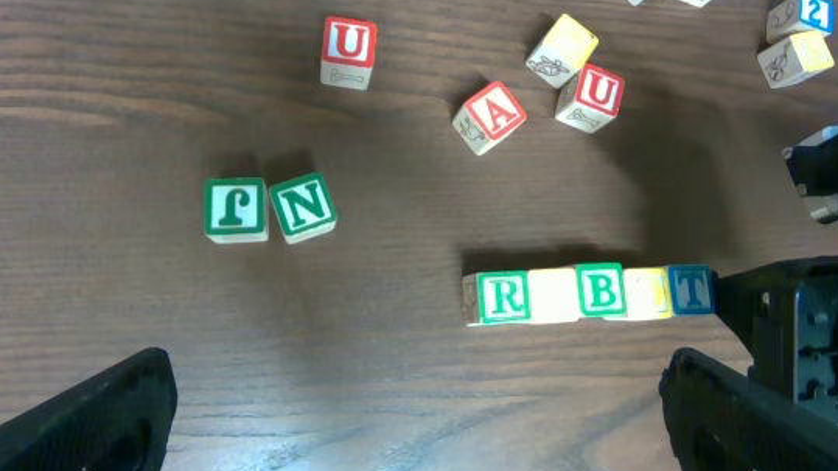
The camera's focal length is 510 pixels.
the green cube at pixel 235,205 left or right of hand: left
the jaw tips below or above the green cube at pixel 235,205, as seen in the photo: below
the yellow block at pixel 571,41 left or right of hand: right
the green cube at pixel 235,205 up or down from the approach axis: down
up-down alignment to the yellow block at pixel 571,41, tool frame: 21 millimeters up
